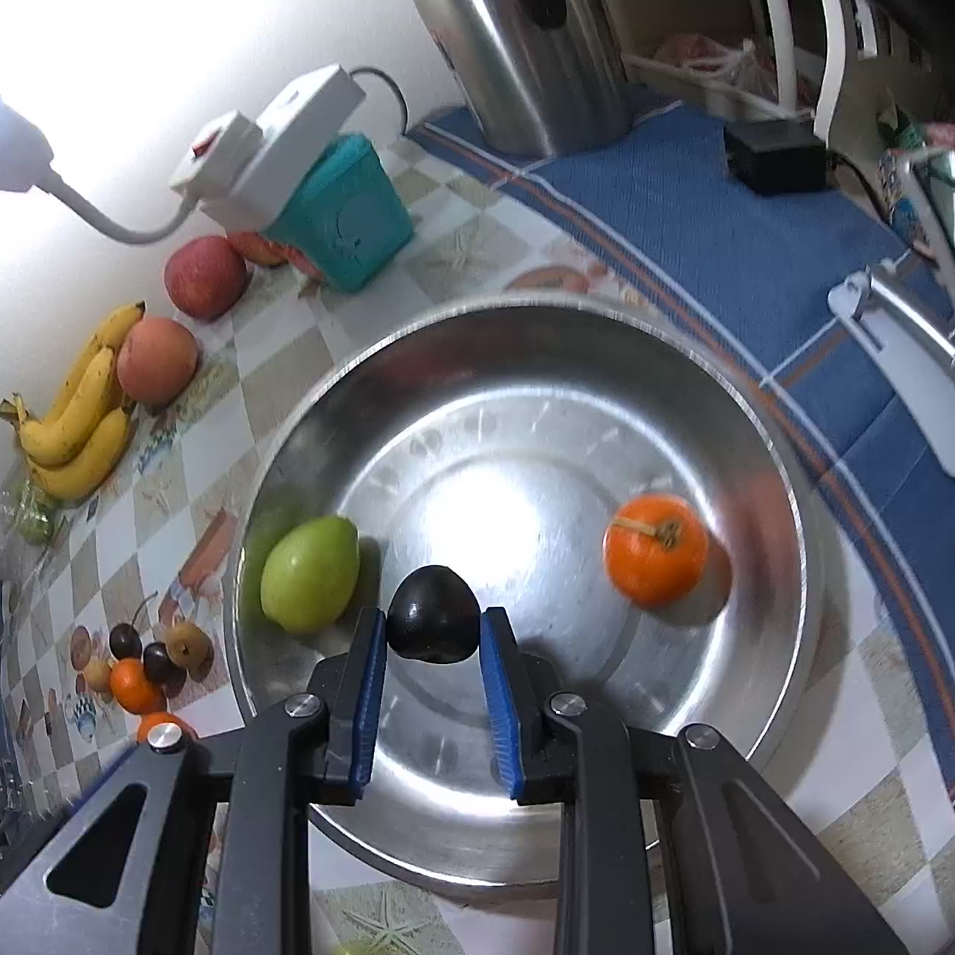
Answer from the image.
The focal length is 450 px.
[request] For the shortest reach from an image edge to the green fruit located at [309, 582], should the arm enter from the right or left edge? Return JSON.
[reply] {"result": "left"}
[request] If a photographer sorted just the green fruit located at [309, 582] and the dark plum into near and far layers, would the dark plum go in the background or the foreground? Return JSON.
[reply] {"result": "the foreground"}
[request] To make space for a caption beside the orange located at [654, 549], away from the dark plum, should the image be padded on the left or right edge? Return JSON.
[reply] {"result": "right"}
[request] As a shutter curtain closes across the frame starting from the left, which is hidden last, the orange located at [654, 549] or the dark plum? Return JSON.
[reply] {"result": "the orange"}
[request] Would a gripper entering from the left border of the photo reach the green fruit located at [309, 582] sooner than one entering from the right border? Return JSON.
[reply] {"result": "yes"}
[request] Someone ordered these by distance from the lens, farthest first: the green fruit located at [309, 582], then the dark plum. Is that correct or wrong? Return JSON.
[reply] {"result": "correct"}
